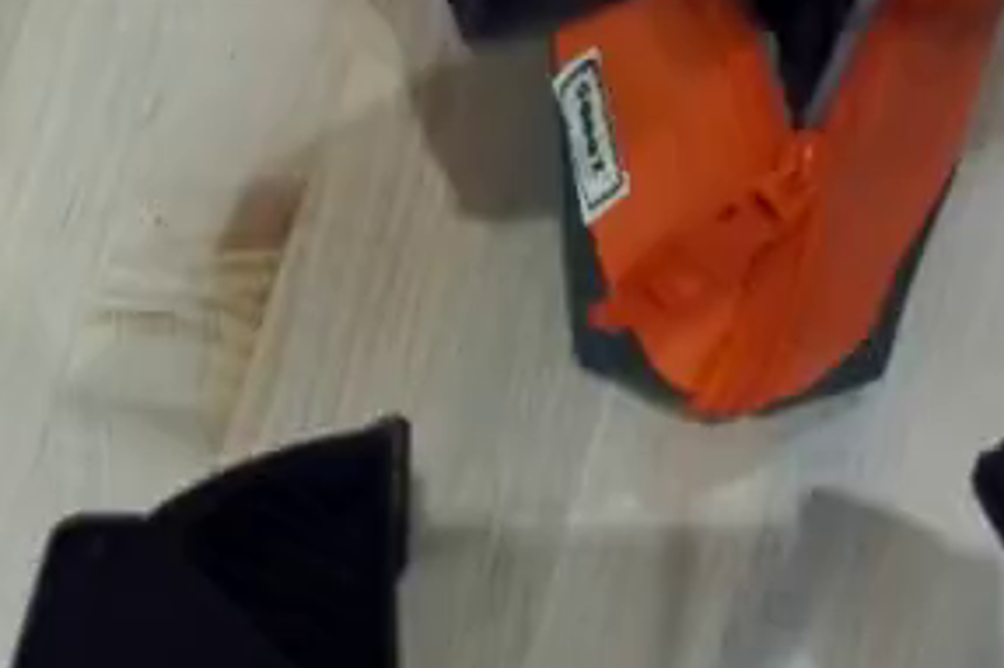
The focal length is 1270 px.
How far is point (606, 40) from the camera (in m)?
0.288
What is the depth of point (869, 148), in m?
0.257
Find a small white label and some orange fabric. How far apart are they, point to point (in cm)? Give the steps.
Small white label: pixel (603, 183), depth ≈ 29.6 cm
Orange fabric: pixel (764, 225), depth ≈ 25.3 cm
Offset in the image plane ≈ 3.0 cm
Depth offset = 29.6 − 25.3 = 4.3 cm
Total distance = √(offset in the image plane² + depth offset²) = √(3.0² + 4.3²) = 5.2 cm
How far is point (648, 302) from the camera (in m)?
0.292
